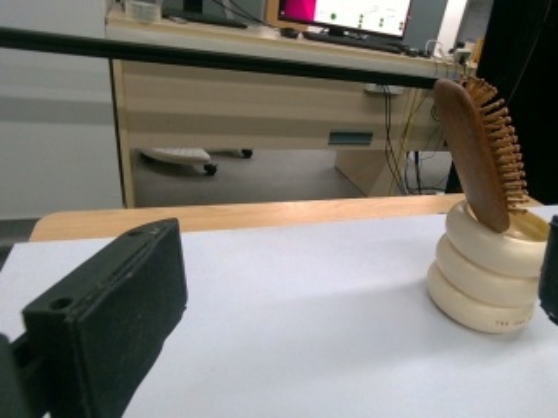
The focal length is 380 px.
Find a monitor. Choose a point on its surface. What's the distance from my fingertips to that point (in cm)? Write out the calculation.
Where the fingertips would meet: at (355, 234), depth ≈ 11.4 cm
Monitor: at (377, 18), depth ≈ 176.3 cm
Ahead = object depth - fingertip depth = 176.3 - 11.4 = 164.9 cm
Right of the fingertips ≈ 24.3 cm
Down from the fingertips ≈ -90.2 cm
Straight-line distance = sqrt(ahead^2 + right^2 + down^2) = sqrt(164.9^2 + 24.3^2 + (-90.2)^2) = 189.5 cm
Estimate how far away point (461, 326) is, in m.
0.352
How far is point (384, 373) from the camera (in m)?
0.290
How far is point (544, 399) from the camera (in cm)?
29.1
